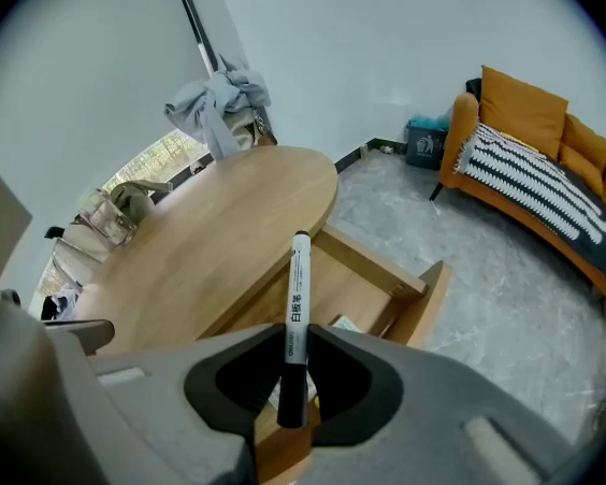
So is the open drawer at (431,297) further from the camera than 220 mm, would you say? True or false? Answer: false
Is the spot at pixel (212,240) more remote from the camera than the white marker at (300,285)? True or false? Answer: true
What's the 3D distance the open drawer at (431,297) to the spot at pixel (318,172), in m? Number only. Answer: 0.237
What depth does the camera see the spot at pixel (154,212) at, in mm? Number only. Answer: 381
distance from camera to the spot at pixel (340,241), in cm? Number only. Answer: 22.1
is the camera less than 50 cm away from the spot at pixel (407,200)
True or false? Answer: false
